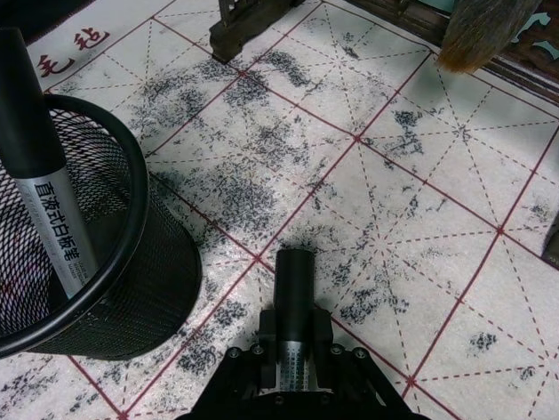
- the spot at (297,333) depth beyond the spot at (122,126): 4 centimeters.
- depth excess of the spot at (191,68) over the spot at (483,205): 5 centimeters.
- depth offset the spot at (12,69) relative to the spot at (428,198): -10 centimeters.
